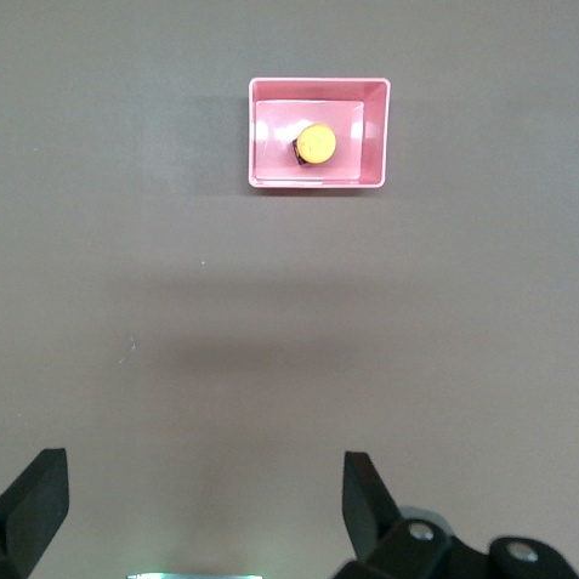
Prompt: To pick up the yellow button at x=317, y=140, how wide is it across? Use inches.
Response: 1.5

Prompt: need distance the yellow button at x=317, y=140 to the pink tray at x=284, y=106
Use inches.
Response: 3.8

